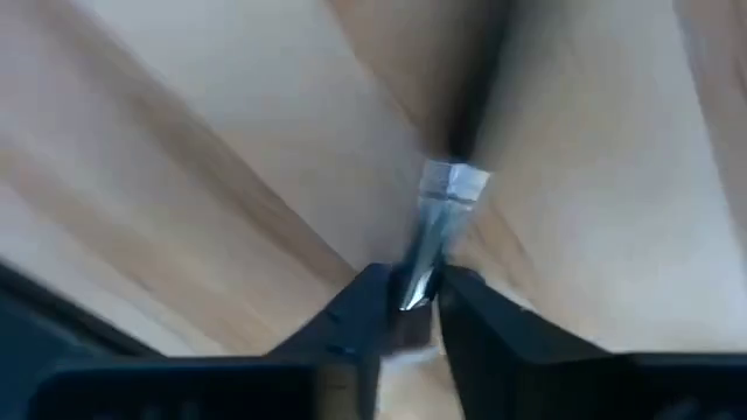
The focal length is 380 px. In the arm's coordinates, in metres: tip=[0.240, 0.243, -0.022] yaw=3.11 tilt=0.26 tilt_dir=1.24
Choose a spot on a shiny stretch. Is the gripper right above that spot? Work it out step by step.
Shiny stretch: at (417, 267)
Going straight down, the gripper lands at: (418, 276)
Gap right in the picture ~ -0.001 m
Gap up in the picture ~ 0.017 m
Picture right, in the arm's axes = (cos(yaw), sin(yaw)) = (cos(3.11), sin(3.11)) = (-1.000, 0.032)
Picture up, in the arm's axes = (-sin(yaw), cos(yaw)) = (-0.032, -1.000)
Move = gap right * picture right + gap up * picture up = -0.001 * (-1.000, 0.032) + 0.017 * (-0.032, -1.000) = (0.000, -0.017) m
Target = tip + move = (0.240, 0.243) + (0.000, -0.017) = (0.240, 0.226) m
Length of the move = sqrt(0.000**2 + (-0.017)**2) = 0.017 m
Lined up (within 0.02 m)? 0.017 < 0.02, so yes
